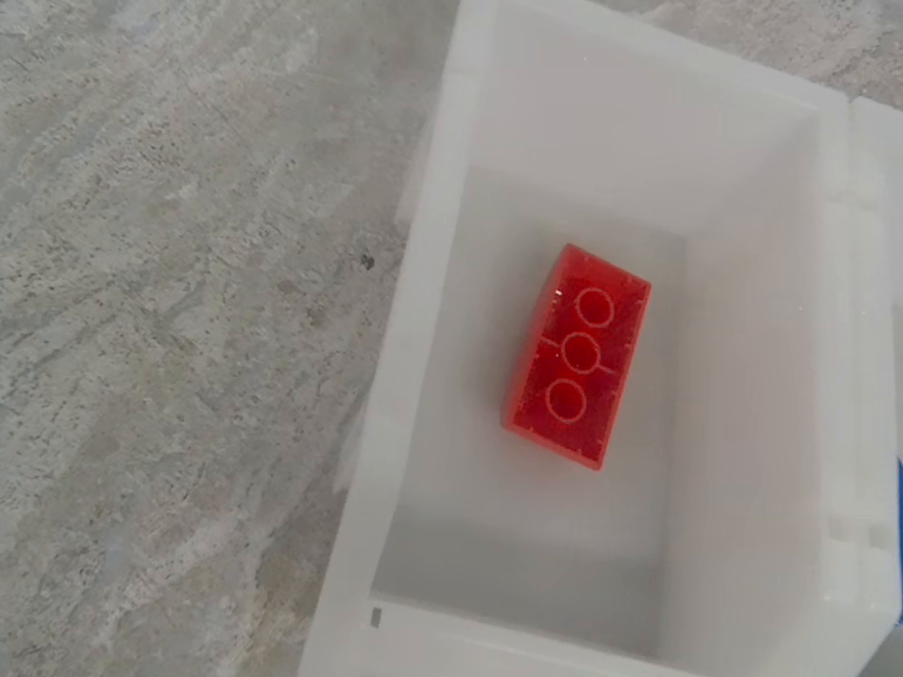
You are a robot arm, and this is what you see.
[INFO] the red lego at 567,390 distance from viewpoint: 0.249 meters
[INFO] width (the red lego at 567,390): 0.033 meters
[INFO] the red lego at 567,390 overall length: 0.064 meters
